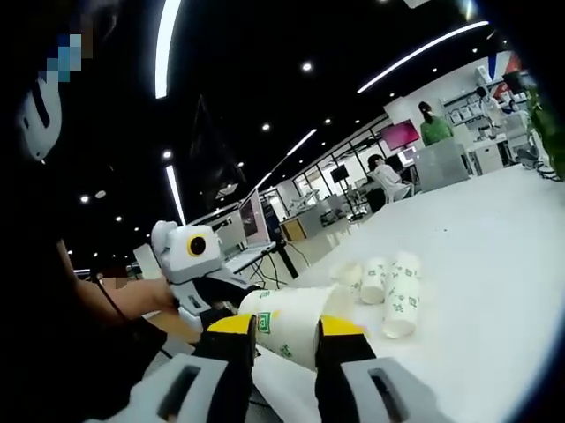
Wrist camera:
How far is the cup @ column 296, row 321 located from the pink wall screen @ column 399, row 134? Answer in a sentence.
The real-world distance between the cup @ column 296, row 321 and the pink wall screen @ column 399, row 134 is approximately 3.1 m.

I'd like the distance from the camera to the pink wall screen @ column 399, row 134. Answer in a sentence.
The camera sees the pink wall screen @ column 399, row 134 at a depth of 2.2 m.

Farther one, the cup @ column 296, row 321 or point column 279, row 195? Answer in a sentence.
Ranking the cup @ column 296, row 321 and point column 279, row 195 by depth, the farther comes out as point column 279, row 195.

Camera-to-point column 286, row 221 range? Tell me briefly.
Point column 286, row 221 sits 5.3 m from the camera.

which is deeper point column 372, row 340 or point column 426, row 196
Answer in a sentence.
Of the two, point column 372, row 340 and point column 426, row 196, the farther is point column 426, row 196.

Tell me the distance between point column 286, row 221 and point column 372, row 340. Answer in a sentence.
The real-world distance between point column 286, row 221 and point column 372, row 340 is approximately 5.1 m.

